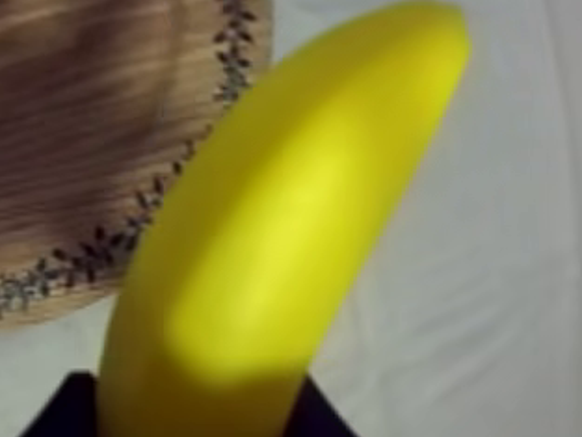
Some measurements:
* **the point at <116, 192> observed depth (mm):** 345
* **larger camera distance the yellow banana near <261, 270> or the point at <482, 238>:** point at <482, 238>
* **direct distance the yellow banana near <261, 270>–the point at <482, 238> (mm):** 399
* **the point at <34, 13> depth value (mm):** 318
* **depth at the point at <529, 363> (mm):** 517
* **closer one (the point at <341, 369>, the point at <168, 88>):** point at <168, 88>
